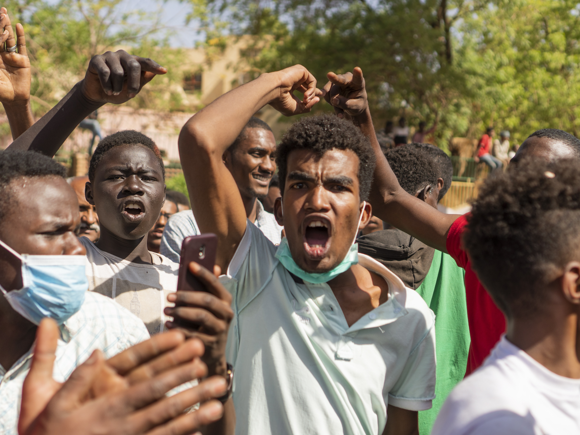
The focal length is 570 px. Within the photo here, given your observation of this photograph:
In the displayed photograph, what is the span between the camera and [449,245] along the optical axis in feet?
9.35

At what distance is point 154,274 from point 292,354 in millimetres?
1095

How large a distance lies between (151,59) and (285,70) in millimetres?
620

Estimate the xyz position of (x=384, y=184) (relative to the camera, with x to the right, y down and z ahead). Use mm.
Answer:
(503, -175, 3035)

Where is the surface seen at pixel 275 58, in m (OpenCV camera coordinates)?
(-0.52, -5.55, 19.96)

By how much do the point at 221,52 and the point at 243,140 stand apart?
18.2 meters

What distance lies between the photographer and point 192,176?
2.20 m

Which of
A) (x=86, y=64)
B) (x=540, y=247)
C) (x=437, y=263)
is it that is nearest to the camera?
(x=540, y=247)

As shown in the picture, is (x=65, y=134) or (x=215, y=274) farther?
(x=65, y=134)

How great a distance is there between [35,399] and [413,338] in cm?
153

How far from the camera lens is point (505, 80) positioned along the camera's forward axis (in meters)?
21.5

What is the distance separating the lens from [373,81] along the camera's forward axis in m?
19.8

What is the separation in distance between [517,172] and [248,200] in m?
3.30

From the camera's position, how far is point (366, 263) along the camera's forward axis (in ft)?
8.62

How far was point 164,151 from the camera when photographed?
21148 millimetres

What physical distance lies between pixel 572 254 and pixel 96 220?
4.04 meters

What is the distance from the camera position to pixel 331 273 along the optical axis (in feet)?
7.95

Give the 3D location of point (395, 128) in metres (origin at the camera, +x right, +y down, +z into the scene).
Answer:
(3.38, -2.83, 18.21)

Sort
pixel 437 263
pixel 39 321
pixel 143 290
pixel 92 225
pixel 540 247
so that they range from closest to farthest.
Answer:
pixel 540 247
pixel 39 321
pixel 143 290
pixel 437 263
pixel 92 225

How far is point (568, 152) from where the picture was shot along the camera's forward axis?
3163 millimetres

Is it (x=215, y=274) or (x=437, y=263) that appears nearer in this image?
(x=215, y=274)

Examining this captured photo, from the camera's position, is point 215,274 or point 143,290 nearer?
point 215,274

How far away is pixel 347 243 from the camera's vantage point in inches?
97.8
